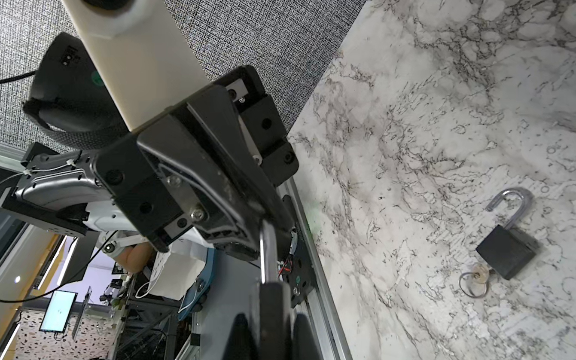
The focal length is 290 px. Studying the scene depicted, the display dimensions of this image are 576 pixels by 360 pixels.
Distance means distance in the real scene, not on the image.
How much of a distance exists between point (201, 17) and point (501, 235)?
1.991 ft

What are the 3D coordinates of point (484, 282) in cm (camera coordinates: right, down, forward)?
(16.6, 8.1, 25.4)

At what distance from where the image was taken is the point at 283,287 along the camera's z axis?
0.082 m

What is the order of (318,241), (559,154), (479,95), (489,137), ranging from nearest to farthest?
(559,154)
(489,137)
(479,95)
(318,241)

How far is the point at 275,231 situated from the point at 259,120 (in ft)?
0.302

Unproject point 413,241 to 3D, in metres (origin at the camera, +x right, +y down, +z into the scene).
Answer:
(0.136, 0.062, 0.323)

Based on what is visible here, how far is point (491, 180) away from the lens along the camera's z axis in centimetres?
27.3

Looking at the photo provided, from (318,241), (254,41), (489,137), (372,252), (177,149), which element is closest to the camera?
(177,149)

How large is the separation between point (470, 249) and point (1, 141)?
904 millimetres

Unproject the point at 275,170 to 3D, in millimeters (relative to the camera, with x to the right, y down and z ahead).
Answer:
(-8, -6, 175)

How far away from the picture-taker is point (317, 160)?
0.545 metres

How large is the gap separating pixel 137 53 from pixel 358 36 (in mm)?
507

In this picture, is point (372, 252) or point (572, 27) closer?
point (572, 27)

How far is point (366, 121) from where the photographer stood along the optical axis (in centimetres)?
45.2

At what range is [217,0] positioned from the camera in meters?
0.570

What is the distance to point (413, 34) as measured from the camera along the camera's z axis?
1.365 ft

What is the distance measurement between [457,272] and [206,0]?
0.606 m

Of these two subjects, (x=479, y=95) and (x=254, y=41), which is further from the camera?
(x=254, y=41)

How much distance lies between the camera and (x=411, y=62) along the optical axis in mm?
405

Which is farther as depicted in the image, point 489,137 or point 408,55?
point 408,55

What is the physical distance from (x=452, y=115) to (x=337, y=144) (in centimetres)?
20.4

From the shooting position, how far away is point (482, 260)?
26.2cm

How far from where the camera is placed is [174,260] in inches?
34.11
